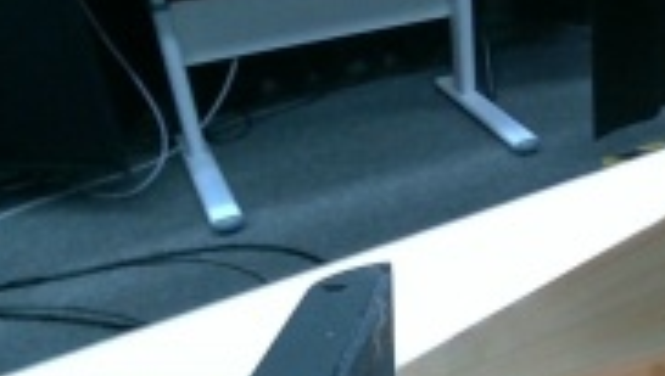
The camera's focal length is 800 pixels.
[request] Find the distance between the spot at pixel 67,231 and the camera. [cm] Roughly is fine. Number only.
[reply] 186
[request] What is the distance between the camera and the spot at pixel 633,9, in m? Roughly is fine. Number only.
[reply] 1.82
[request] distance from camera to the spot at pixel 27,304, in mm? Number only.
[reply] 1630
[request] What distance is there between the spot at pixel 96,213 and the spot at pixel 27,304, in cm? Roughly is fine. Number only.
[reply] 34
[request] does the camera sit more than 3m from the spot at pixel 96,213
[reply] No
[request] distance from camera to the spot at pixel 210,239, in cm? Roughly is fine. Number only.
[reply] 177
